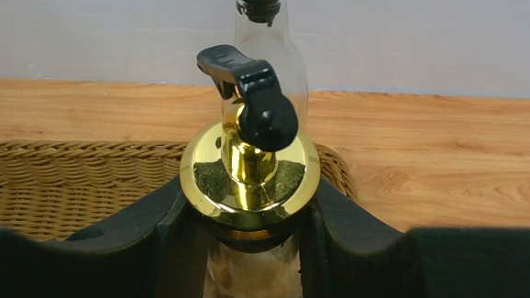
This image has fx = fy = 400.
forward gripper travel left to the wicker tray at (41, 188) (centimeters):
12
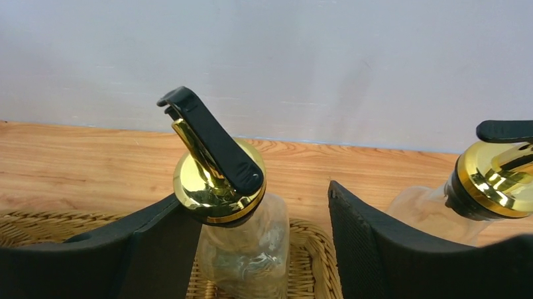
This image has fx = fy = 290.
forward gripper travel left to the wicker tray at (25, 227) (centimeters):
6
